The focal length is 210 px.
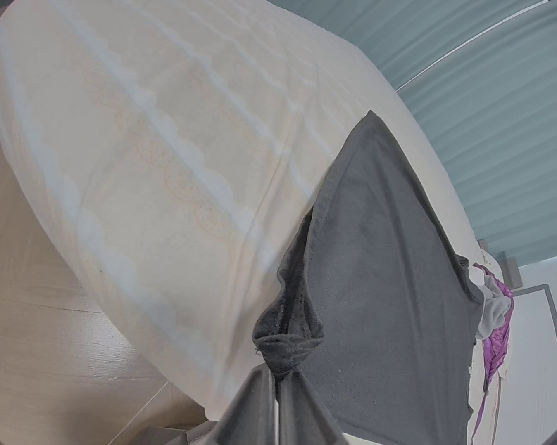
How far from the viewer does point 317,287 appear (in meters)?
0.145

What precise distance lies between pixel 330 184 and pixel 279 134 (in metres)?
0.066

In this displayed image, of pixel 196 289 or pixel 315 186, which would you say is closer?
pixel 196 289

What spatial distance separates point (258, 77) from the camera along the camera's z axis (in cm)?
22.1

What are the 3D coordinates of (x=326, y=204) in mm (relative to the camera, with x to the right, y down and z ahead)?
(42, -17, 187)

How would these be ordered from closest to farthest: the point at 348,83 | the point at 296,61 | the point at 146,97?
the point at 146,97, the point at 296,61, the point at 348,83

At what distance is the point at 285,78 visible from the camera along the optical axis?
0.841 feet

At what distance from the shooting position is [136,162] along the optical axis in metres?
0.111

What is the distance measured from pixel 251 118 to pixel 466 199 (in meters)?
1.875

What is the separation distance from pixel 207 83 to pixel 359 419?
311 mm

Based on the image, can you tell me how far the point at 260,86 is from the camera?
214 mm

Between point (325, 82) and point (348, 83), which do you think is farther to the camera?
point (348, 83)

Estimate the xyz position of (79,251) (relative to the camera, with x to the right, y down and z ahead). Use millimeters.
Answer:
(-110, 11, 92)

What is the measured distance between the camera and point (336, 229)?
18.1cm

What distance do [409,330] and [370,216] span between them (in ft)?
0.436

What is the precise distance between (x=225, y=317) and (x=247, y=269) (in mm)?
31

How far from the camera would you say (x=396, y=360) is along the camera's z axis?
164 millimetres

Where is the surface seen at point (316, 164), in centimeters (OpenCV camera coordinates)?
(3.8, -5.8, 21.3)

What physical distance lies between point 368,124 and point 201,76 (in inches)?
10.93

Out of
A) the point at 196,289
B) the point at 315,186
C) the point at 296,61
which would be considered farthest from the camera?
the point at 296,61

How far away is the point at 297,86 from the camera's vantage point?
0.265m

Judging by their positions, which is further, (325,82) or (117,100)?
(325,82)

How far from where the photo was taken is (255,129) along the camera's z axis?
0.592 ft
